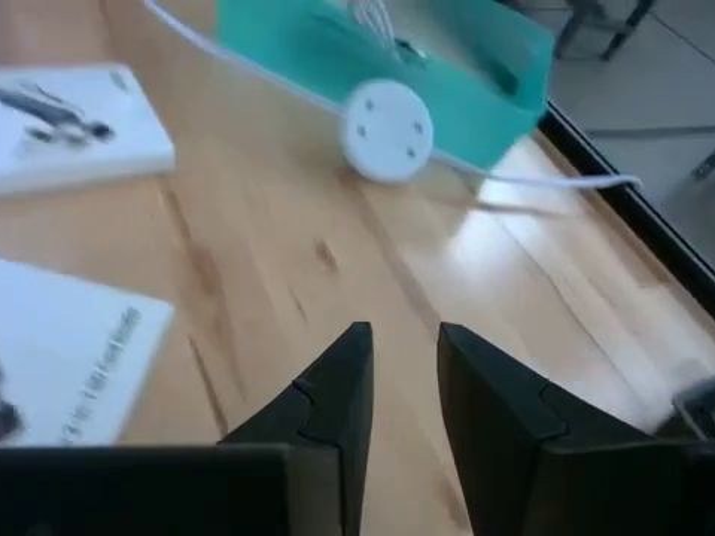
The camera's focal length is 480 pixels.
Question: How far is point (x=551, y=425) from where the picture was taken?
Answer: 6.2cm

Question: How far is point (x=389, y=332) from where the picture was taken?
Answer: 25.8cm

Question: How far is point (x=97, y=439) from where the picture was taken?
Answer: 17.1cm

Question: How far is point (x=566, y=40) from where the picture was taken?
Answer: 304.2cm

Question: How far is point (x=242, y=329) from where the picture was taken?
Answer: 23.2cm

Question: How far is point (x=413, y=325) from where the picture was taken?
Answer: 26.6cm

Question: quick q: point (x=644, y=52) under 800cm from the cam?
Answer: yep

